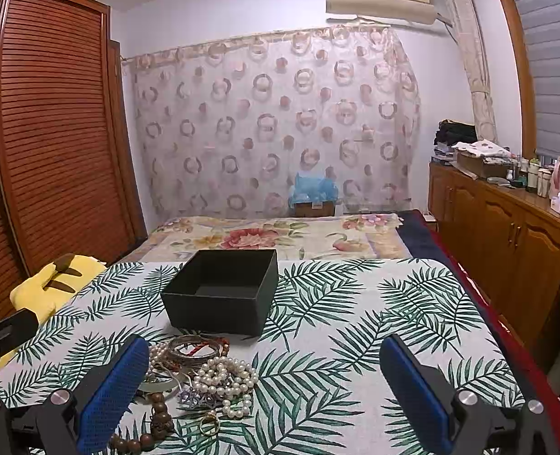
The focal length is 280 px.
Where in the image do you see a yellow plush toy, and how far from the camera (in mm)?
(54,290), 588 mm

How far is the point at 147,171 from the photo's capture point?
2259 millimetres

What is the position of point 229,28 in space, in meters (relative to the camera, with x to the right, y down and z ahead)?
(-0.375, -1.630, 1.840)

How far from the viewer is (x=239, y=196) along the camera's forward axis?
2.29m

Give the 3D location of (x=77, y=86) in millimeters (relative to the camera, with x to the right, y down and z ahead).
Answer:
(-902, -685, 923)

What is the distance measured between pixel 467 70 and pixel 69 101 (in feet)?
8.27

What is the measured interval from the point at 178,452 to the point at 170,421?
33mm

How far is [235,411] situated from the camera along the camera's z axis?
0.710 ft

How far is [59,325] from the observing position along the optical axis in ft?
1.13

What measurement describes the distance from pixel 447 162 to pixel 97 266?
2252 millimetres

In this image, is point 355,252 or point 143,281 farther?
point 355,252

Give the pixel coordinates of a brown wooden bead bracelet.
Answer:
[143, 436]

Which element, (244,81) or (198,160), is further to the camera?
(198,160)

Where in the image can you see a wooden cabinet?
[509, 233]

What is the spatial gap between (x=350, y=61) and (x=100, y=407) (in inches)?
91.95

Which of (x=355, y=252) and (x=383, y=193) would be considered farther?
(x=383, y=193)

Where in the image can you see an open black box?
(223, 292)

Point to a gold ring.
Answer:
(210, 424)

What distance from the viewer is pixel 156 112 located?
207.5 cm

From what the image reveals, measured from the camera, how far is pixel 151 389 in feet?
0.74

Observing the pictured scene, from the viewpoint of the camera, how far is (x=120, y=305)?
39.8cm

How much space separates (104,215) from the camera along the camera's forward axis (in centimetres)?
117.0
